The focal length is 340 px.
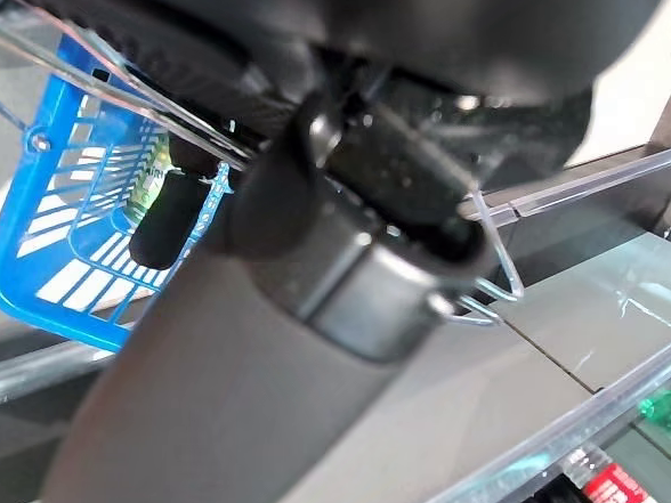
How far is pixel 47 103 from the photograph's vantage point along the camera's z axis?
0.193 meters

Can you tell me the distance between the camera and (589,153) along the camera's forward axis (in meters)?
1.097

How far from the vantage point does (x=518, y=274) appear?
0.984 metres

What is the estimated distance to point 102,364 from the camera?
526 millimetres

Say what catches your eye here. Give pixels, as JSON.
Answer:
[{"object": "blue basket", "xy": [57, 261]}]
